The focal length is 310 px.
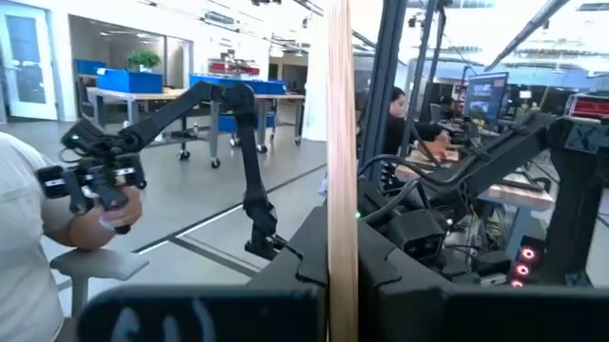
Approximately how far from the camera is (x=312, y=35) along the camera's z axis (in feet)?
18.941

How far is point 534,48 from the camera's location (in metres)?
4.266

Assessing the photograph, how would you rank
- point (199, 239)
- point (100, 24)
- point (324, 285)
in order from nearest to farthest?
point (324, 285)
point (199, 239)
point (100, 24)

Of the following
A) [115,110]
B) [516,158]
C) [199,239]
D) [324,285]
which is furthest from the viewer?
[115,110]

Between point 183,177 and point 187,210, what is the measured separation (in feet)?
3.232

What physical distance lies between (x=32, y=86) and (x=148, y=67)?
307.6 cm

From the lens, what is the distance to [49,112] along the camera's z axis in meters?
5.012

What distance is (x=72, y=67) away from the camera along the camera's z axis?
4.925m

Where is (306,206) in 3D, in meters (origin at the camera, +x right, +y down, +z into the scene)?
(0.031, 0.381, 3.249)

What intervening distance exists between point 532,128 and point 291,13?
600.6 centimetres

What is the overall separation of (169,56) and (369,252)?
6103mm

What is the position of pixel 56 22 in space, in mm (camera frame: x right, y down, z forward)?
(-3827, -2292, 4758)

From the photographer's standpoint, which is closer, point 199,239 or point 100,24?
point 199,239

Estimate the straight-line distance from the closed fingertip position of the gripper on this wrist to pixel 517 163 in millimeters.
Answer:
415

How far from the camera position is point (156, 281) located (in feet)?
6.181

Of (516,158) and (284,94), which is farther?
(284,94)

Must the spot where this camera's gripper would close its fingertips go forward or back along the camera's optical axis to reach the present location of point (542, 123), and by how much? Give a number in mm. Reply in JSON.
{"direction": "forward", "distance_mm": 305}

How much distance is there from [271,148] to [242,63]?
5.726 ft

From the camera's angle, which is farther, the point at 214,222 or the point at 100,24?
the point at 100,24

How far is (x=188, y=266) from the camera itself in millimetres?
2064

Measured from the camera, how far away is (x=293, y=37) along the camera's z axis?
18.999 feet

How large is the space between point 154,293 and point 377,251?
0.171 feet

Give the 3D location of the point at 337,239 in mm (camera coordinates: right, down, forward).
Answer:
(8, 16, 71)

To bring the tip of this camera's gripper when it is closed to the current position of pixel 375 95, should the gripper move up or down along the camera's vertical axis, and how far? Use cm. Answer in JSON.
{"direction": "up", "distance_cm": 15.8}

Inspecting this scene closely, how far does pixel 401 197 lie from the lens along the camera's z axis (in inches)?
15.92

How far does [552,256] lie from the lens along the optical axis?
49.2 cm

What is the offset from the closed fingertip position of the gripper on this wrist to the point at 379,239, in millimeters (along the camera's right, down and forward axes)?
(9, -1, -30)
